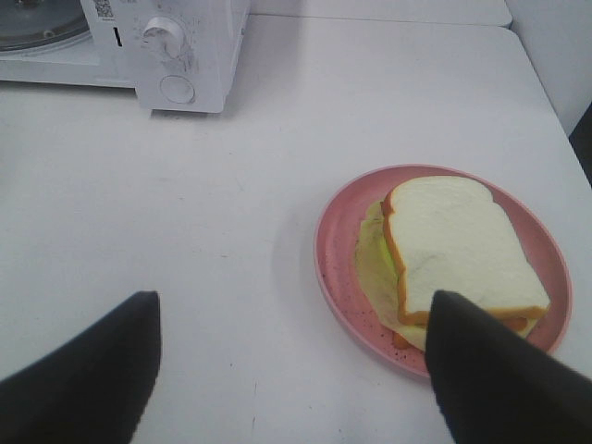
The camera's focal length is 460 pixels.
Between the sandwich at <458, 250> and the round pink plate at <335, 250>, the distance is 11 centimeters.
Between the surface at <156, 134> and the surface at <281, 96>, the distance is 16 centimeters.
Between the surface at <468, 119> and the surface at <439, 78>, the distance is 8 centimeters.
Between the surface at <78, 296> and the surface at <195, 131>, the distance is 22 centimeters.
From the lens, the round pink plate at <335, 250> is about 41 centimeters away.
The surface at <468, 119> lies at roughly 55 centimeters from the camera.
